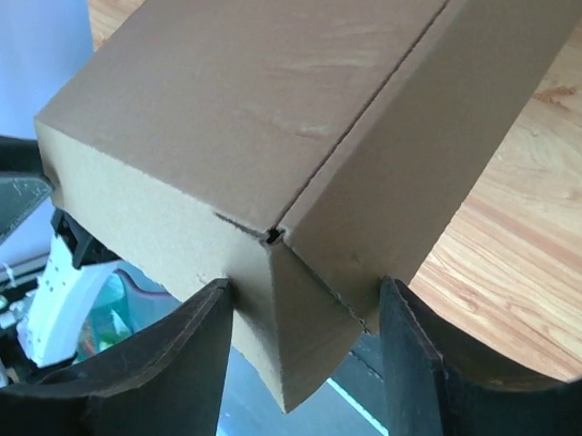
From the lens, the point at column 561, row 104 is about 0.228 m away.
From the lens, the point at column 351, row 385 is about 0.434 m away.
From the lens, the point at column 259, row 180 is about 0.126 m away.
